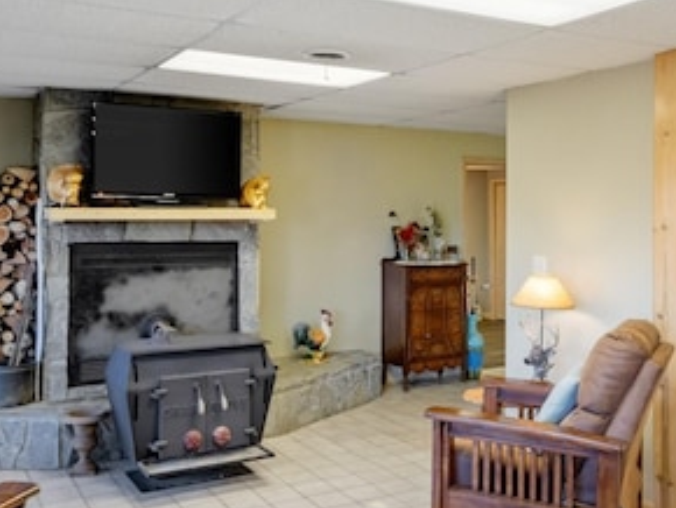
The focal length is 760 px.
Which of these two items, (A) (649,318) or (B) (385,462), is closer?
(A) (649,318)

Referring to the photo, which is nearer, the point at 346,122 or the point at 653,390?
the point at 653,390

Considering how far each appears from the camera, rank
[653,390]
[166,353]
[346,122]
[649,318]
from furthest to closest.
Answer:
[346,122]
[166,353]
[649,318]
[653,390]

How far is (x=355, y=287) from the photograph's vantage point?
6881 mm

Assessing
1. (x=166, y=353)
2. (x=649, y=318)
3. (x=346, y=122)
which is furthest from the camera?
(x=346, y=122)

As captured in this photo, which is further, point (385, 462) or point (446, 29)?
point (385, 462)

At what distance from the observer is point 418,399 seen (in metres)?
6.43

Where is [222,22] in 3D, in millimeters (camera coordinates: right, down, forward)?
(-472, -964, 3165)

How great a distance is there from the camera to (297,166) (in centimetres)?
660

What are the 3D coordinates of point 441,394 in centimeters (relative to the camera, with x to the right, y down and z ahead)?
(90, 120, 653)

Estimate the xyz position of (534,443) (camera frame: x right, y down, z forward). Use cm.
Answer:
(80, 76, 308)

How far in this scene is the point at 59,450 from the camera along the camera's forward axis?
485 centimetres

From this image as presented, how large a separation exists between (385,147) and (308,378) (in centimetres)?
235

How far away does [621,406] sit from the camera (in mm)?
3060

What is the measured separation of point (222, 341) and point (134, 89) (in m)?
1.76

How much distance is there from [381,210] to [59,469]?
11.3 feet

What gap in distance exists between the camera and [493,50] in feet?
11.7

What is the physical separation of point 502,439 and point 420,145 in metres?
4.39

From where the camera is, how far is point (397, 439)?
5338mm

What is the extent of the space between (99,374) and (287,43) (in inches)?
112

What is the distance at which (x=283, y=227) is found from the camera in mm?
6537

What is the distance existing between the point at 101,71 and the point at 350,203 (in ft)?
9.63

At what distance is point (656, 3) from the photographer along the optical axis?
108 inches
